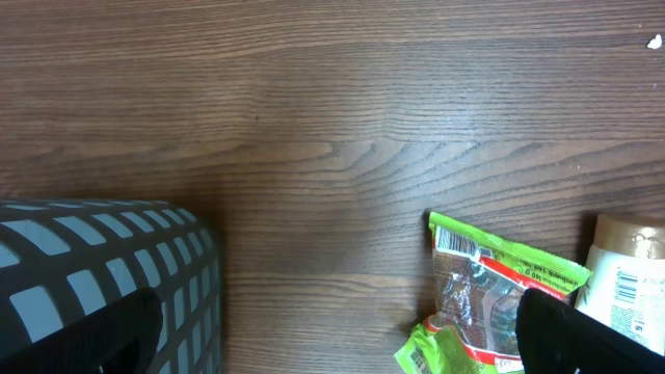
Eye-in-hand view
[request] Before grasping the green packet at pixel (462,342), should you move the gripper right?
[reply] Yes.
[request] Before grasping the gold cap at pixel (629,234), should you move the gripper right?
[reply] Yes.
[request] Would a 0.08 metres advance of the TCP along its approach vector fall short of the gold cap at pixel (629,234)?
[reply] Yes.
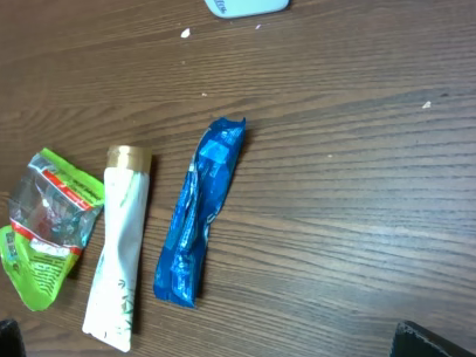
[request] Before grasping the green packet at pixel (56,201), should you move the gripper right?
[reply] No.
[request] Before grasping the white tube at pixel (108,321), should you move the gripper right?
[reply] No.
[request] Would a 0.26 metres advance of the TCP along its approach vector fall short of the green packet at pixel (56,201)?
[reply] Yes.
